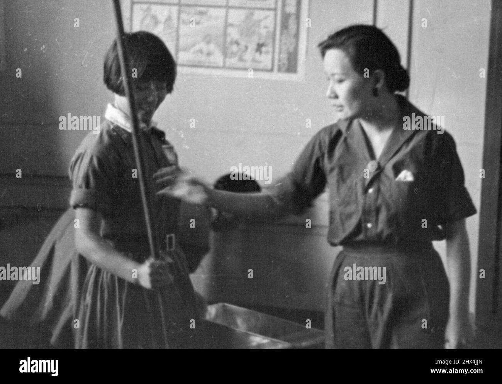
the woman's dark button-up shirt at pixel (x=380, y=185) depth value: 2.1 m
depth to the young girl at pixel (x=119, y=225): 2.1 m
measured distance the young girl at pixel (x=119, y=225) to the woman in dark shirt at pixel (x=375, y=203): 0.6 m
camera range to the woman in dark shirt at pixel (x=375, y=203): 2.1 m
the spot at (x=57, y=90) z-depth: 2.1 m
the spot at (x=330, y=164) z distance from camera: 2.1 m
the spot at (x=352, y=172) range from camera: 2.1 m
